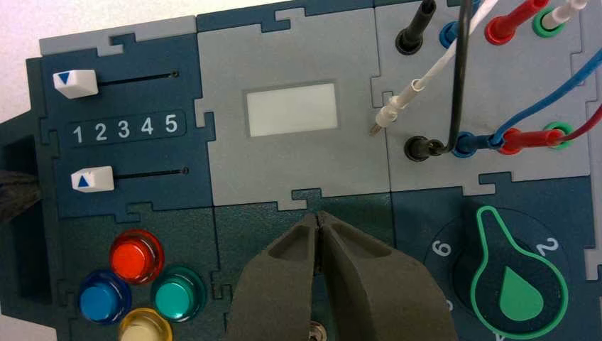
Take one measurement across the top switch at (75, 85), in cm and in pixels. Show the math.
Real span ~ 1.6 cm
Edge pixels: (73, 70), (77, 97)
Span in pixels = sqrt((77 - 73)**2 + (97 - 70)**2) = 27 px
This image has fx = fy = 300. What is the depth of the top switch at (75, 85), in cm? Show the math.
Depth = focal length * real span / span in pixels = 300 * 1.6 / 27 = 17.8 cm
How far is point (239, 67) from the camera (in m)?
0.177
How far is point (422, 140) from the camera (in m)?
0.154
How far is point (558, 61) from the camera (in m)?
0.157
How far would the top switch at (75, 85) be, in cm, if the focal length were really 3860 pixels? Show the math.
Depth = focal length * real span / span in pixels = 3860 * 1.6 / 27 = 228.7 cm
